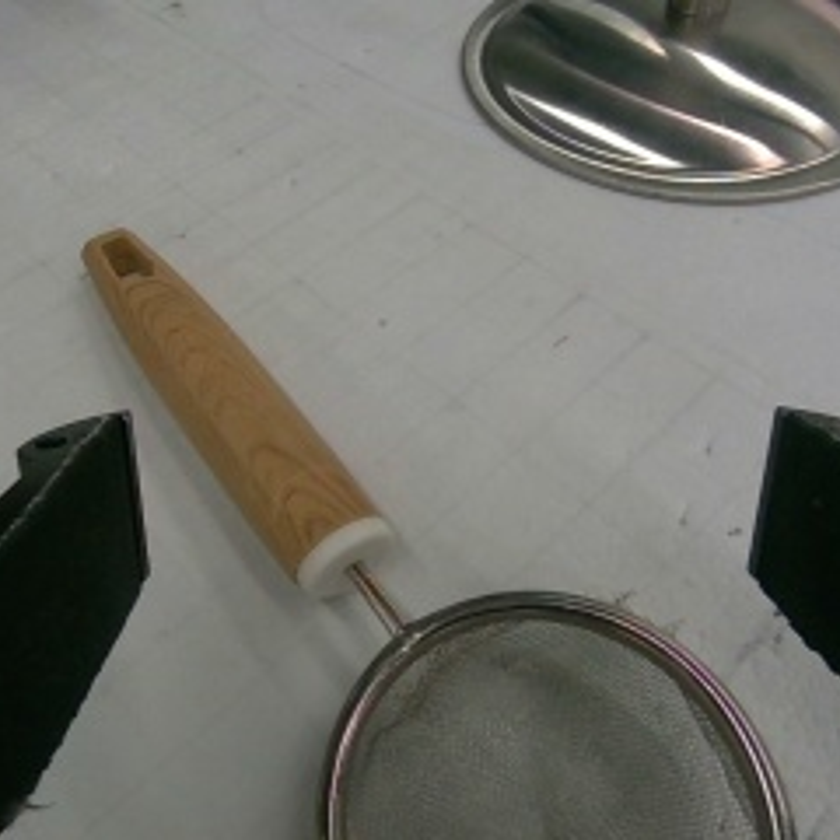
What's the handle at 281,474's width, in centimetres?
2.1 cm
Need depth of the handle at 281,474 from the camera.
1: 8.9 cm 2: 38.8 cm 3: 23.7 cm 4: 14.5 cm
4
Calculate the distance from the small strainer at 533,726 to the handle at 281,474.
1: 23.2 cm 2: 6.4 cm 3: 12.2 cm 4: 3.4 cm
2
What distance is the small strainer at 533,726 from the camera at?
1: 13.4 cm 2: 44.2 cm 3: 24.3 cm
1
